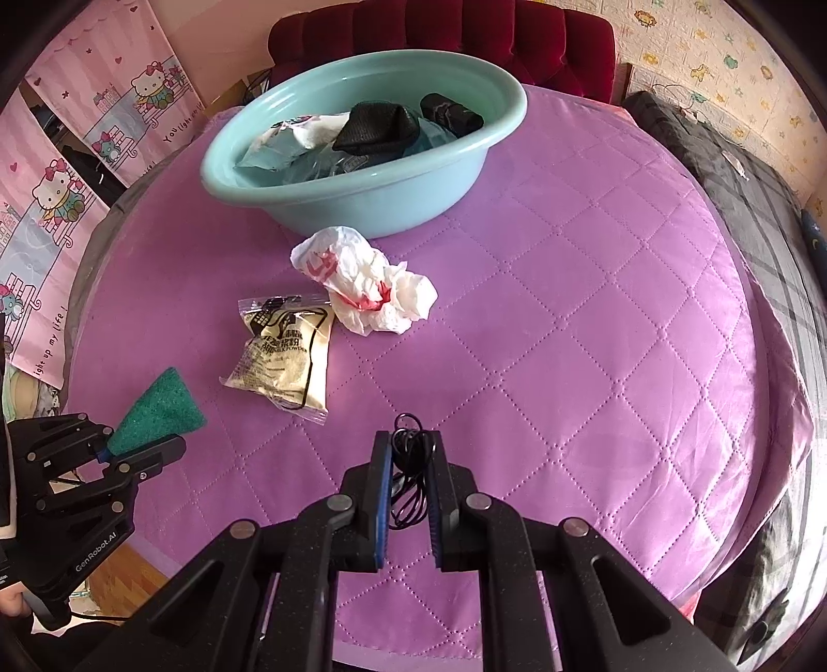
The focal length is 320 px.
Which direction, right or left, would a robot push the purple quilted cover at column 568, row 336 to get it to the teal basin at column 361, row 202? Left.
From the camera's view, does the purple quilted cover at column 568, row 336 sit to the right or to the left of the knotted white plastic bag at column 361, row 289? Right.
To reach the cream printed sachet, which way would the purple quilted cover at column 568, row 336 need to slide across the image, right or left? Left.
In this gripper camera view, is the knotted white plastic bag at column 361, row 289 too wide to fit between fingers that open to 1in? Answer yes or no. Yes.
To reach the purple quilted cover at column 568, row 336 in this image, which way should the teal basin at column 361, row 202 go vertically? Down.
